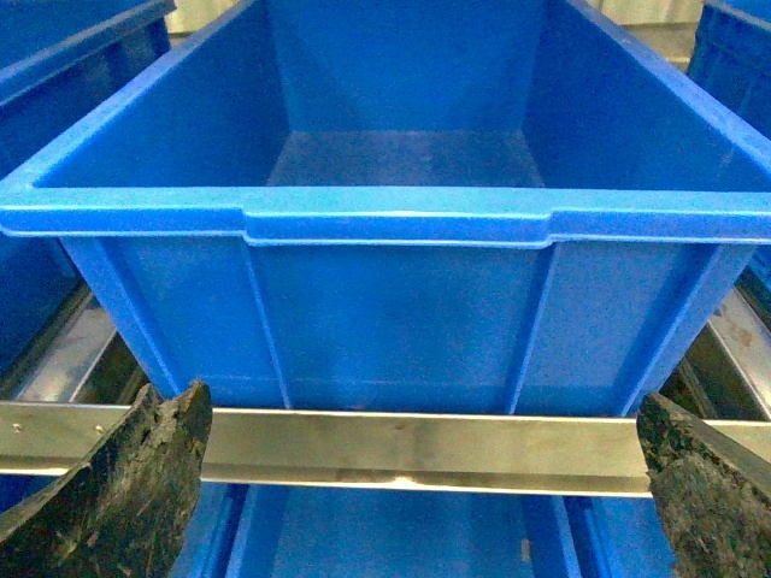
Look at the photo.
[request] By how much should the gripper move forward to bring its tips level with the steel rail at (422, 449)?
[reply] For the fingertips to be even with the steel rail at (422, 449), the arm must advance 11.8 cm.
